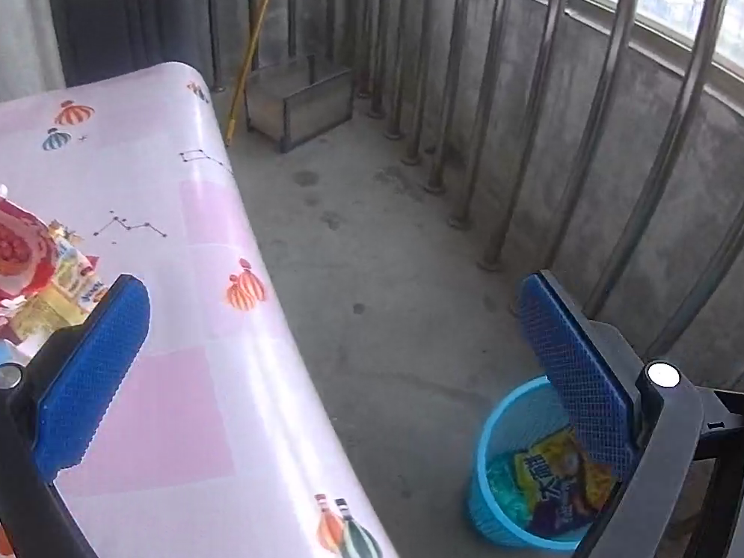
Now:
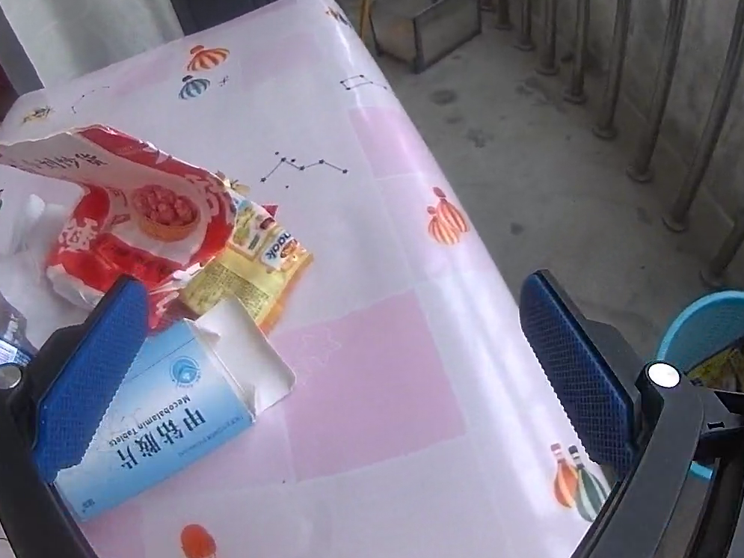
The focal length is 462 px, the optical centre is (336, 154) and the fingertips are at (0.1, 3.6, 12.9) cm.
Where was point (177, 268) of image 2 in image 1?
[6, 298]
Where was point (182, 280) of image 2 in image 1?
[9, 308]
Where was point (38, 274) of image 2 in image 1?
out of view
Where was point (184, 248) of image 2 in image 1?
[16, 282]
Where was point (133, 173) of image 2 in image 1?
out of view
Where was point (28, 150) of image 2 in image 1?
out of view
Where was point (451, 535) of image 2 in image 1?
out of view
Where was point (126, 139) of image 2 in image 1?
out of view
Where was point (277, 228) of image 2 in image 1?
[94, 276]
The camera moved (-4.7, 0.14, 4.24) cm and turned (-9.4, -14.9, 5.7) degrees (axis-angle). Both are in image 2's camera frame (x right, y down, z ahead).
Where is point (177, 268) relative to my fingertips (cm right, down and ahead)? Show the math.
Same point in image 1: (6, 298)
Lens distortion: too large to triangulate
Estimated depth ≈ 27.5 cm
Right of the camera ≈ -10.1 cm
Down from the camera ≈ 7.3 cm
From the fingertips = (right, down, depth) - fingertips = (-10.1, 7.3, 27.5) - (0.1, 3.6, 12.9) = (-10.2, 3.7, 14.6) cm
Between the fingers? no
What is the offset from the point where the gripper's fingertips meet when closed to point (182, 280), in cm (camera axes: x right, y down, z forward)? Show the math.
Same point in image 1: (9, 308)
Lens distortion: too large to triangulate
Estimated depth ≈ 25.4 cm
Right of the camera ≈ -9.1 cm
Down from the camera ≈ 7.4 cm
From the fingertips = (right, down, depth) - fingertips = (-9.1, 7.4, 25.4) - (0.1, 3.6, 12.9) = (-9.2, 3.8, 12.5) cm
Between the fingers? no
